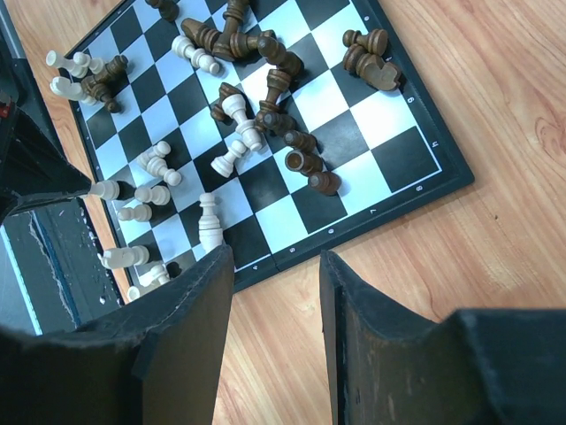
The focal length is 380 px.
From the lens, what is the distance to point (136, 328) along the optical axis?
0.071 m

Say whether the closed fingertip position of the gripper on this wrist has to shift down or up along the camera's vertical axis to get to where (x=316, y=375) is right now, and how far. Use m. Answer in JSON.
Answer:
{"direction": "down", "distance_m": 0.103}

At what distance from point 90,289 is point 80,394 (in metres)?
0.375

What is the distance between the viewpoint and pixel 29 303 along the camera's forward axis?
1.375 feet

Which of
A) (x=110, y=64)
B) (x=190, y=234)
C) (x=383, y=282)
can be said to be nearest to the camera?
(x=383, y=282)

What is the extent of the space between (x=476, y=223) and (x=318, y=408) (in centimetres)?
17.2

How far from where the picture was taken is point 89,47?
1.178 feet

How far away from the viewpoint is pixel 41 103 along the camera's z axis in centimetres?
41.9

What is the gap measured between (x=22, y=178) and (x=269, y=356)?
0.214 m

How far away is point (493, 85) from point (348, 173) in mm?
103

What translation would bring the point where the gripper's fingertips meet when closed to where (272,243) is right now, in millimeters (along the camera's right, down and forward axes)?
(-4, 5, 126)

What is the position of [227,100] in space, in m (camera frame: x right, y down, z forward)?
(-0.039, -0.080, 0.272)

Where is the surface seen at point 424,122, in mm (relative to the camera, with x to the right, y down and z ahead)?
(87, -55, 231)

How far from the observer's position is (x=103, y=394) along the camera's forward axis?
54 millimetres

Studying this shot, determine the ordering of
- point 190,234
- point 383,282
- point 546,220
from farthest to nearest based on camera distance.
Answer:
point 190,234, point 383,282, point 546,220

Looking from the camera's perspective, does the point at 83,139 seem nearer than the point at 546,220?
No

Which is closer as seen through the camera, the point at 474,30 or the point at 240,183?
the point at 474,30

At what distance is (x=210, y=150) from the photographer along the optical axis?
0.980 ft

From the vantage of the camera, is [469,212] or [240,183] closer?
[469,212]

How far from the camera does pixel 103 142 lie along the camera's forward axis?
34.9 centimetres

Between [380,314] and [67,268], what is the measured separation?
1.319ft

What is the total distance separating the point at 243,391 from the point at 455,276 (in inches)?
7.37

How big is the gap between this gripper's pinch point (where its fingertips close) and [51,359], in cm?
10.9

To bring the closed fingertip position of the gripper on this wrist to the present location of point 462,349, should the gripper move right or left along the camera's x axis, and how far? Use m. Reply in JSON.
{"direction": "right", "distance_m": 0.019}

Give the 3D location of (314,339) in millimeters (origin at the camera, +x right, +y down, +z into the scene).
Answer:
(23, 93, 279)

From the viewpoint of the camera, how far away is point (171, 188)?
1.036 ft

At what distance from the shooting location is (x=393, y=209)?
23.9 centimetres
